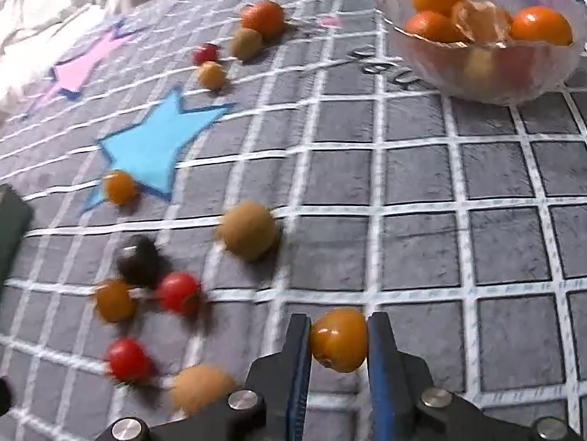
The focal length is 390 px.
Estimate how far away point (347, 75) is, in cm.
24.1
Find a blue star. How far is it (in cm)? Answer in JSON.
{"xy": [146, 148], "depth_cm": 25.0}
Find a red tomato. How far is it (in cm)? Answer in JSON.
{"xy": [128, 363], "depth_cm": 14.1}
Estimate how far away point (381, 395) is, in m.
0.09
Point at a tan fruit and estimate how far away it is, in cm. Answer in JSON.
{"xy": [246, 230], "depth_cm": 16.1}
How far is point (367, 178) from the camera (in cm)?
18.9
